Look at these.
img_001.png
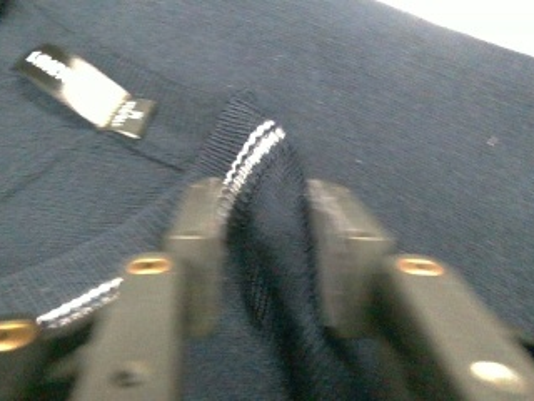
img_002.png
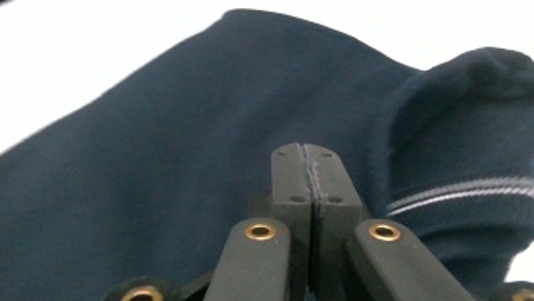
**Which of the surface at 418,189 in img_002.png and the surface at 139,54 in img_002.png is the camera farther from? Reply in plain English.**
Checking the surface at 418,189 in img_002.png against the surface at 139,54 in img_002.png, the farther from the camera turns out to be the surface at 139,54 in img_002.png.

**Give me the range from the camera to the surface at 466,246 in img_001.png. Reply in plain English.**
Seen from the camera, the surface at 466,246 in img_001.png lies at a depth of 9.9 centimeters.

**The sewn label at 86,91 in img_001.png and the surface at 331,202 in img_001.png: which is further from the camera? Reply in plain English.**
Comparing the surface at 331,202 in img_001.png and the sewn label at 86,91 in img_001.png, the more distant object is the sewn label at 86,91 in img_001.png.

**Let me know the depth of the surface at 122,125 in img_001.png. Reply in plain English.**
The z-distance from the camera to the surface at 122,125 in img_001.png is 11.7 centimeters.

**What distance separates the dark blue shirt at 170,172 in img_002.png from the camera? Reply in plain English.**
The camera sees the dark blue shirt at 170,172 in img_002.png at a depth of 20.7 centimeters.

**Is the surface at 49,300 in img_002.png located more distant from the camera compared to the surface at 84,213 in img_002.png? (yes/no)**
No.

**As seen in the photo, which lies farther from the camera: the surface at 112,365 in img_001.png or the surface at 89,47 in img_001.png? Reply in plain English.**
From the camera's viewpoint, the farther of the surface at 112,365 in img_001.png and the surface at 89,47 in img_001.png is the surface at 89,47 in img_001.png.

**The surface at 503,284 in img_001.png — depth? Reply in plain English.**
From where the picture was taken, the surface at 503,284 in img_001.png is about 9.4 centimeters away.

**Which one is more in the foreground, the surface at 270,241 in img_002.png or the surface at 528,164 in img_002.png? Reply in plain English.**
Comparing how far the surface at 270,241 in img_002.png and the surface at 528,164 in img_002.png are from the camera, the nearer is the surface at 270,241 in img_002.png.

